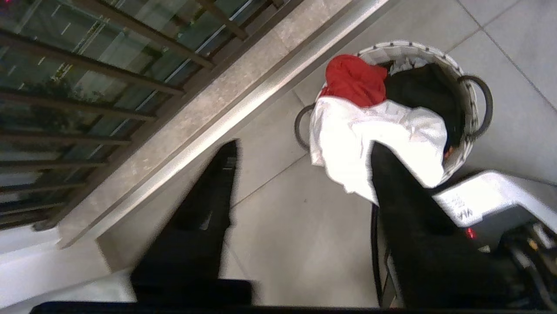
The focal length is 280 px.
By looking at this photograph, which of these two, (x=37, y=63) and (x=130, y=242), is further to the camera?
(x=130, y=242)

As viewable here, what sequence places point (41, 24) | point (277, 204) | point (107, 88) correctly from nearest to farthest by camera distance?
point (41, 24)
point (107, 88)
point (277, 204)

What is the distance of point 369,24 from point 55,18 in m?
0.902

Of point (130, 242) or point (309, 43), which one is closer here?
point (309, 43)

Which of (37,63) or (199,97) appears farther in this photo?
(199,97)

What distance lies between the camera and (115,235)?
136.2 cm

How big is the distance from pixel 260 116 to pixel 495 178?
78.6cm

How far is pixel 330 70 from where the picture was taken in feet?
2.287

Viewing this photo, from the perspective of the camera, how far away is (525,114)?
83.7cm

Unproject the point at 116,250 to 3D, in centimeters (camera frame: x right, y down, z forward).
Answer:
(-77.1, 43.3, 135.5)

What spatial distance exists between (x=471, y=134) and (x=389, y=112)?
0.175 metres

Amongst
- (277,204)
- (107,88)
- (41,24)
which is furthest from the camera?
(277,204)

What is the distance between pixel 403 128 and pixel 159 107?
0.764 meters

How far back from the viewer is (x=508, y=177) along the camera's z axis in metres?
0.659

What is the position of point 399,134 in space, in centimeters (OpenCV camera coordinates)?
(27.1, -5.7, 63.4)

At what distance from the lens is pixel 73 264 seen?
1255mm

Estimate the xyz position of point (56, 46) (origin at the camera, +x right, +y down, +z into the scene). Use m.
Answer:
(-0.459, -0.236, 0.587)

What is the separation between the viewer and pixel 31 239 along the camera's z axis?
1206 mm

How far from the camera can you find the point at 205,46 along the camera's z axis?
0.828m

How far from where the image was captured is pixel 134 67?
0.753 metres

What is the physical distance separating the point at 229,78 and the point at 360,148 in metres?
0.504

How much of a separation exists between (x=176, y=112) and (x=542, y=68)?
1142 mm

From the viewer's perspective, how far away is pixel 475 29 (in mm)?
886
